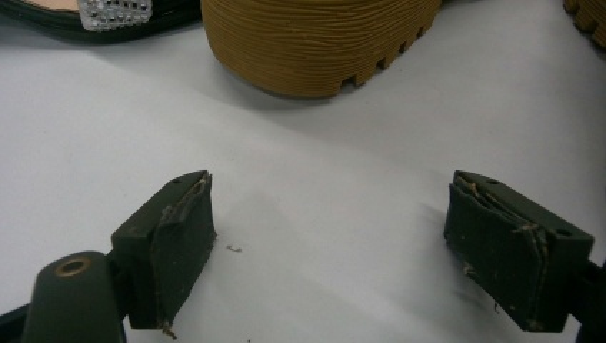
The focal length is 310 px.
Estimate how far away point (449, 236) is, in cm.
9.9
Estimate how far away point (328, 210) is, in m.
0.110
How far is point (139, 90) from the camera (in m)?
0.144
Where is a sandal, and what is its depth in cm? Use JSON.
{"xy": [302, 46], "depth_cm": 11.4}
